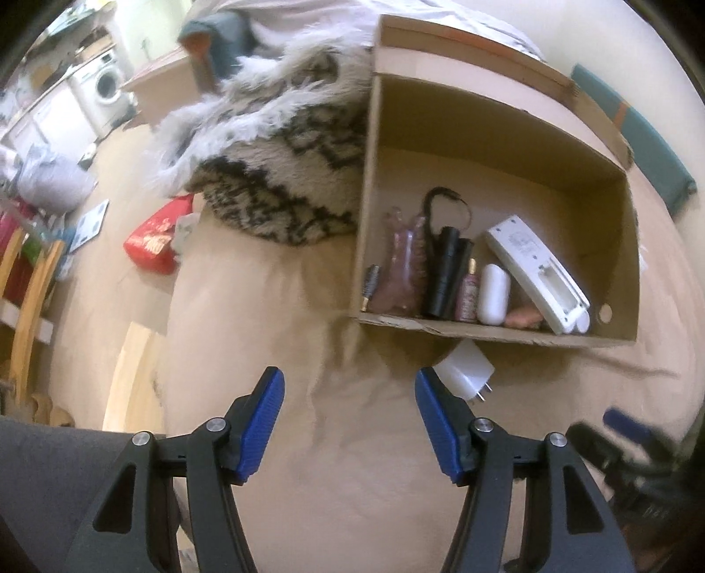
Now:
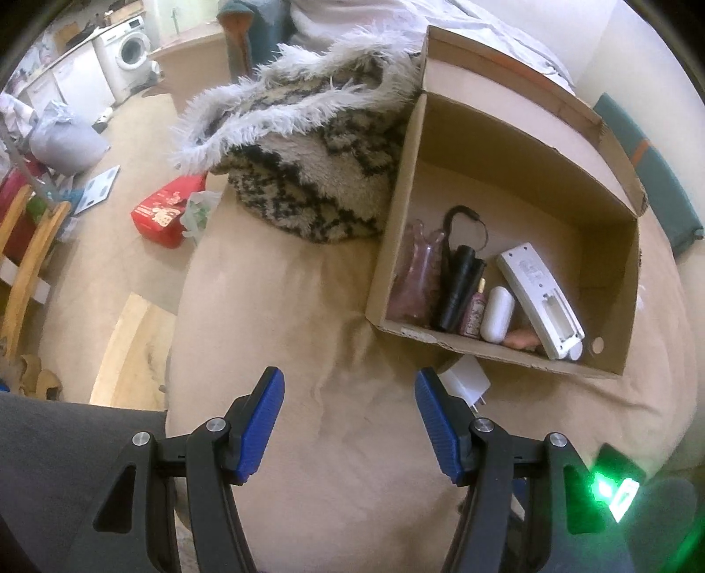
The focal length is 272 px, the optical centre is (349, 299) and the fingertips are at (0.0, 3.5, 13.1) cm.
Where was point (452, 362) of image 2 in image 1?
[450, 349]
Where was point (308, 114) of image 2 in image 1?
[270, 118]
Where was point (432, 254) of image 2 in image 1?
[415, 240]
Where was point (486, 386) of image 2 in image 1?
[490, 371]
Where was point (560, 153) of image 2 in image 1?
[532, 115]
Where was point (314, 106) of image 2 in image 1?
[275, 109]
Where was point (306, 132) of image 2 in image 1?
[269, 137]
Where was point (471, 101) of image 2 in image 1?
[427, 76]
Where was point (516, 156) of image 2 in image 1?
[486, 126]
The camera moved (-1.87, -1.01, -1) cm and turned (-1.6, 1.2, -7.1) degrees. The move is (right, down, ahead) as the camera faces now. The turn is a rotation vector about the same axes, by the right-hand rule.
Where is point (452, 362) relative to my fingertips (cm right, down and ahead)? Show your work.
Same point in image 1: (450, 349)
Lens distortion: too large to triangulate
Depth by eye ≈ 22.7 cm
Right of the camera ≈ 9.2 cm
Down from the camera ≈ 5.6 cm
From the fingertips = (right, down, depth) - fingertips = (9.2, 5.6, 22.7) - (0.0, 3.5, 13.1) = (9.2, 2.1, 9.6) cm
Is that point where the fingertips would close? no
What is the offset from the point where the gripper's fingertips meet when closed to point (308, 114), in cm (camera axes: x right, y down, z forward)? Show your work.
Same point in image 1: (270, 118)
Lens distortion: too large to triangulate
Depth by eye ≈ 21.1 cm
Right of the camera ≈ -3.9 cm
Down from the camera ≈ -17.4 cm
From the fingertips = (right, down, depth) - fingertips = (-3.9, -17.4, 21.1) - (0.0, 3.5, 13.1) = (-3.9, -20.9, 8.0) cm
Is that point where the fingertips would close? no
